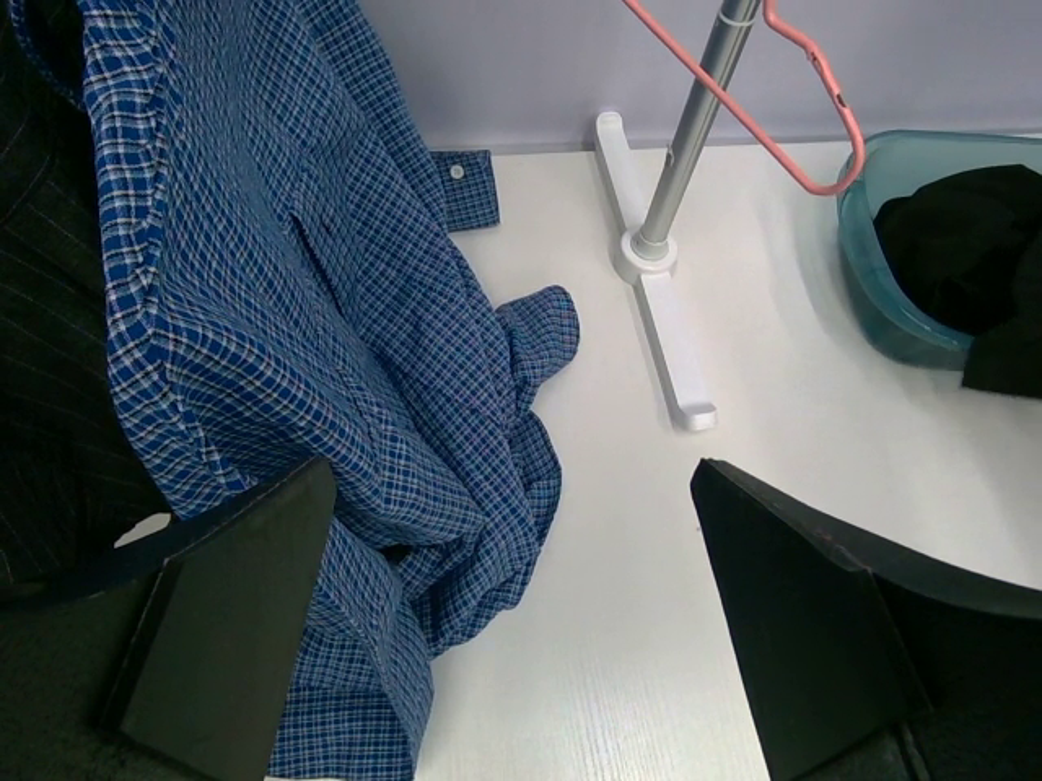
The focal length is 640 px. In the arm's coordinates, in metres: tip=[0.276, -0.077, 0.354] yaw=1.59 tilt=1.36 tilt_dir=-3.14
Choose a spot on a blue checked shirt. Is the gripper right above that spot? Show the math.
Blue checked shirt: pixel (298, 309)
Spot straight below the gripper: (484, 649)
Error right in the picture: about -0.089 m
Error up in the picture: about 0.106 m
Picture right, in the arm's axes = (cos(yaw), sin(yaw)) = (cos(1.59), sin(1.59)) = (-0.019, 1.000)
Picture up, in the arm's axes = (-sin(yaw), cos(yaw)) = (-1.000, -0.019)
Move = error right * picture right + error up * picture up = -0.089 * (-0.019, 1.000) + 0.106 * (-1.000, -0.019) = (-0.104, -0.091) m
Target = tip + move = (0.276, -0.077) + (-0.104, -0.091) = (0.172, -0.168) m
Distance to move = sqrt((-0.104)^2 + (-0.091)^2) = 0.138 m
Lined up (within 0.02 m)? 0.138 >= 0.02, so no
